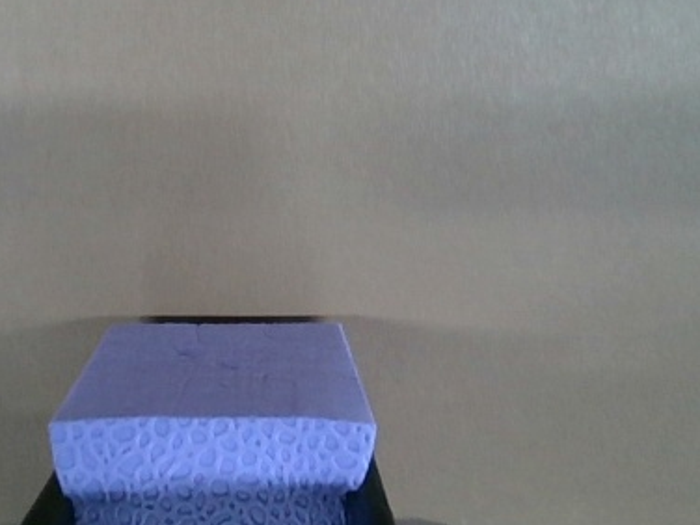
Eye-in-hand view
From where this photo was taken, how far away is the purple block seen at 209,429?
Roughly 12.6 cm from the viewpoint.
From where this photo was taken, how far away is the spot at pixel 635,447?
Roughly 22.1 cm from the viewpoint.
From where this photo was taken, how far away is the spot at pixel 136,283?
Roughly 19.0 cm from the viewpoint.
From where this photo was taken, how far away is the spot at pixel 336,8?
Roughly 18.1 cm from the viewpoint.
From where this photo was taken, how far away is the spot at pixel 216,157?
Roughly 18.6 cm from the viewpoint.
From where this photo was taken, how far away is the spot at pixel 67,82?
Roughly 17.7 cm from the viewpoint.
